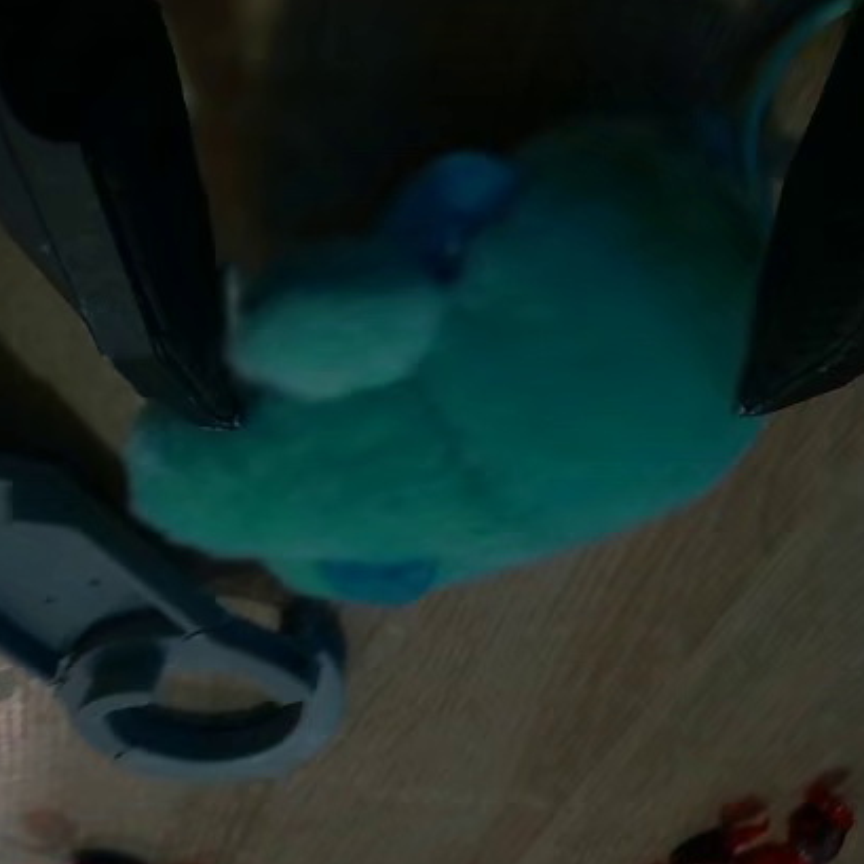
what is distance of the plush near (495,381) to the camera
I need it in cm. 10.8 cm
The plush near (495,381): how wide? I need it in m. 0.056 m
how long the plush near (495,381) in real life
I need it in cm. 9.2 cm
